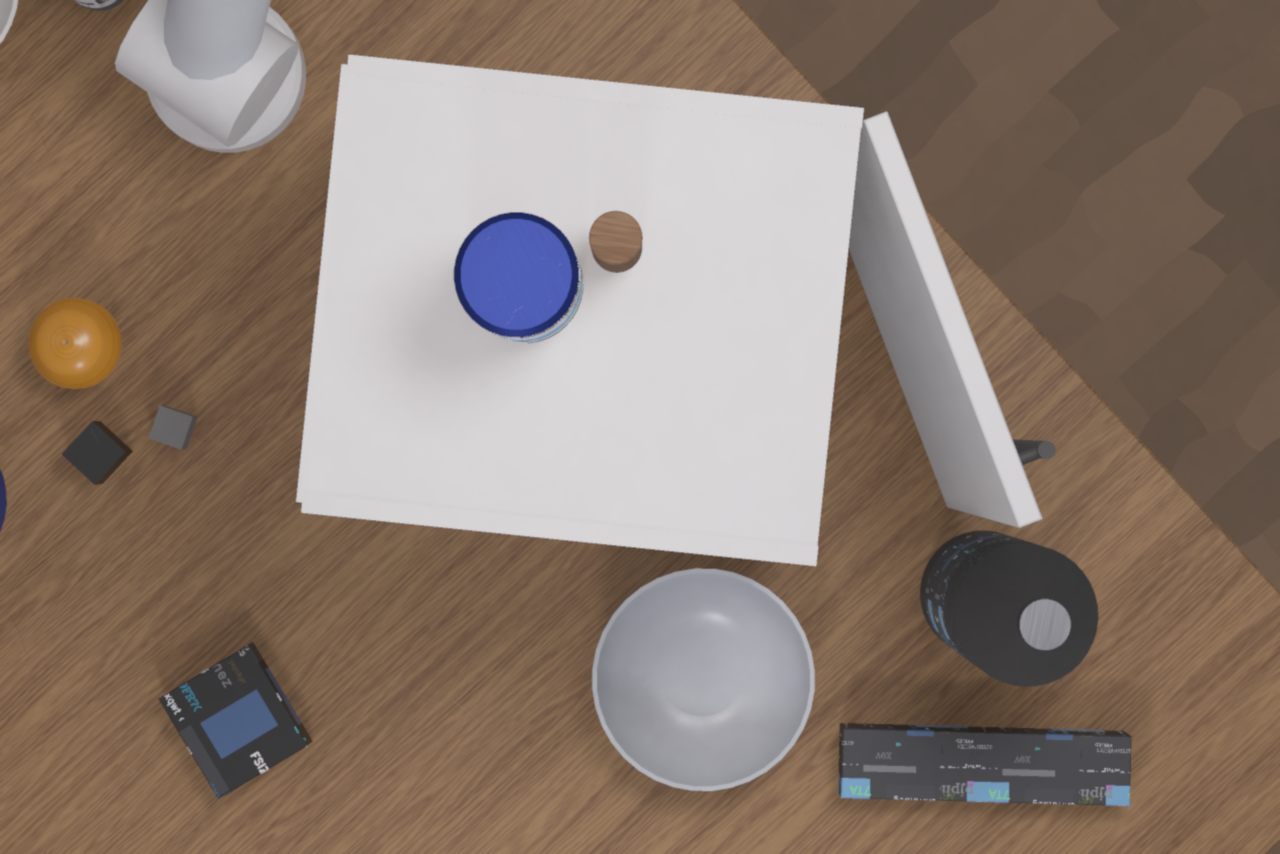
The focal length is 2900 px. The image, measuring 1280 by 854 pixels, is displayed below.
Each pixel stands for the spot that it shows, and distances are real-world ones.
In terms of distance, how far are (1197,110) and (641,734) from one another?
1.099 metres

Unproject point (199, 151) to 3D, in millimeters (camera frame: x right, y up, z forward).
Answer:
(-307, 192, 2025)

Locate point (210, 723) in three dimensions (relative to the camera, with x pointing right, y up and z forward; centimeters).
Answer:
(-29.6, -20.4, 199.8)

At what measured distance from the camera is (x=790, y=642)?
199.7 centimetres

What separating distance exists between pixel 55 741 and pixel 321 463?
49.1 centimetres

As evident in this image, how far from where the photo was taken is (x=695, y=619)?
6.628 ft

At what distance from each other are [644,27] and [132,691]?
1.919 feet

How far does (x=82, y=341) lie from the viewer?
1.968 metres

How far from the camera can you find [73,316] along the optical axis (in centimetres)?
197.1

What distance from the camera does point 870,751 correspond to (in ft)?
6.529

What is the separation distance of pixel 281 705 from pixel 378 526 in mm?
141

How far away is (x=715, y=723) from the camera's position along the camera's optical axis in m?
2.021

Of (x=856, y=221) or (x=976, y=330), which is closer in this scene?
(x=856, y=221)

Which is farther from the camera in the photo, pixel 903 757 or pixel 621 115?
pixel 903 757

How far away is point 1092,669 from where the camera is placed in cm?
202.6

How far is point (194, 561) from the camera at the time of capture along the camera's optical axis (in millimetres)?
2025

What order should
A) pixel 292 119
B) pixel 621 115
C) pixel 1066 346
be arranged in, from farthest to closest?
pixel 1066 346 → pixel 292 119 → pixel 621 115
